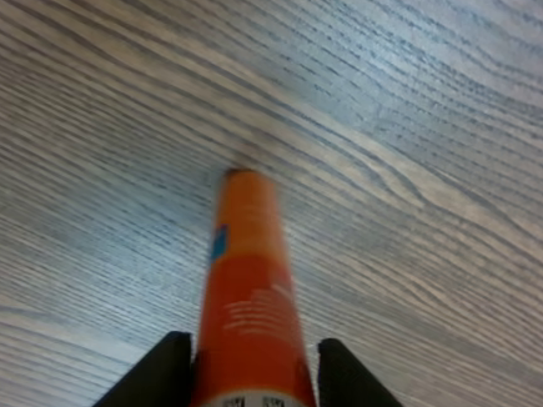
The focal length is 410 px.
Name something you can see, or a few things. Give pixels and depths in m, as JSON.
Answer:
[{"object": "orange tube", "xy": [251, 271], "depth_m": 0.114}]

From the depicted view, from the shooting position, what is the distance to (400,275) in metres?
0.211

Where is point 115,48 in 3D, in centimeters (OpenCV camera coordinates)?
(-6.3, -6.2, 16.1)

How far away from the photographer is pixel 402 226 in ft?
0.654

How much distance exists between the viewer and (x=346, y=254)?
204 mm

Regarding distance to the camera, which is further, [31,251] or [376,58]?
[31,251]

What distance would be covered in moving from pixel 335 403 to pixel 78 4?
0.164 m

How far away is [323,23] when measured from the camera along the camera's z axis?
16.1 cm

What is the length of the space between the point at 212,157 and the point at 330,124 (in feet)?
0.176

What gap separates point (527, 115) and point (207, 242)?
15.4 cm

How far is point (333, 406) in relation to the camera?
0.077 m

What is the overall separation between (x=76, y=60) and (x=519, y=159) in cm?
19.8

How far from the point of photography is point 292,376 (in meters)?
0.081

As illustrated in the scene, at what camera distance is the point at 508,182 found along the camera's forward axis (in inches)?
7.60

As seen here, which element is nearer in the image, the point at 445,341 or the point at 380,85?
the point at 380,85

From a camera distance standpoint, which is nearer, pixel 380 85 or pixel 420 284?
pixel 380 85

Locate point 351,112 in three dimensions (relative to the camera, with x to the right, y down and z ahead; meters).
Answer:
(0.034, -0.039, 0.176)

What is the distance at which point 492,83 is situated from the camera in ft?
0.571
